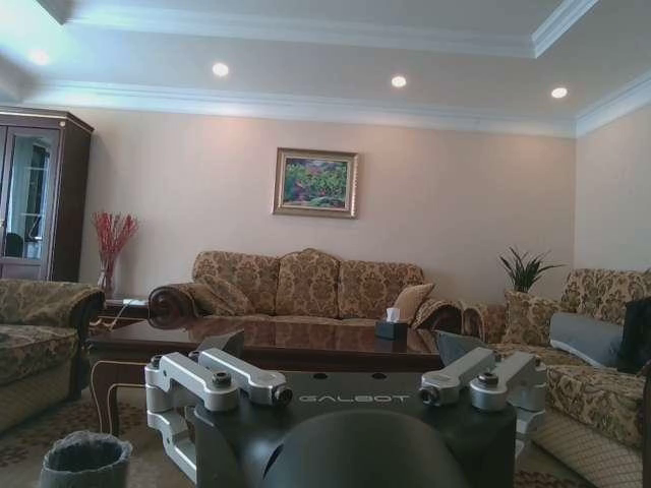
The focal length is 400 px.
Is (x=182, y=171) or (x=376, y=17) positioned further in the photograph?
(x=182, y=171)

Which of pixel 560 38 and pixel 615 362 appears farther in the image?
pixel 560 38

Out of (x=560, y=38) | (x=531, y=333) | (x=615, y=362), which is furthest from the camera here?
(x=560, y=38)

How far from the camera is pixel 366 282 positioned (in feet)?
10.87

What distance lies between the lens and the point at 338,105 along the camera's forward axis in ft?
12.19

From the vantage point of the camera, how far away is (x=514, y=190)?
3721 mm

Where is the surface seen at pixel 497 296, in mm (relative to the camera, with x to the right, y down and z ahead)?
(1595, 444, 3544)

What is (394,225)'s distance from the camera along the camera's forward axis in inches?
144.65

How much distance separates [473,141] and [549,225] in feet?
3.49

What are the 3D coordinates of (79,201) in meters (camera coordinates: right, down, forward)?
(-2.135, -0.401, 3.510)

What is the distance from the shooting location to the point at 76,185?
344.3 cm

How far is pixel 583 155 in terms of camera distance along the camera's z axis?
364.8 cm

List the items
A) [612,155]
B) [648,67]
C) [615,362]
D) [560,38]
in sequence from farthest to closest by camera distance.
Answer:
1. [612,155]
2. [648,67]
3. [560,38]
4. [615,362]

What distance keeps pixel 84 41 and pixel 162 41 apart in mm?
599

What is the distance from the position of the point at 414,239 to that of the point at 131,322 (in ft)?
8.00

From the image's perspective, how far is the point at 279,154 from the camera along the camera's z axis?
144.54 inches

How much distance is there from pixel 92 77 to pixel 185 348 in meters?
3.16

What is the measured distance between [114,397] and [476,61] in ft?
10.17

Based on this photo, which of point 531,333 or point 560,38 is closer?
point 531,333

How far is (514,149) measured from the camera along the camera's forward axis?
374.7 centimetres

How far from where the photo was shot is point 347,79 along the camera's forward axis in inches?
130.99

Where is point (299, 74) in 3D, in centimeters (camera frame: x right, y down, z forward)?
(-16.9, -143.5, 329.5)

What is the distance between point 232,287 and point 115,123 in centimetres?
203.2
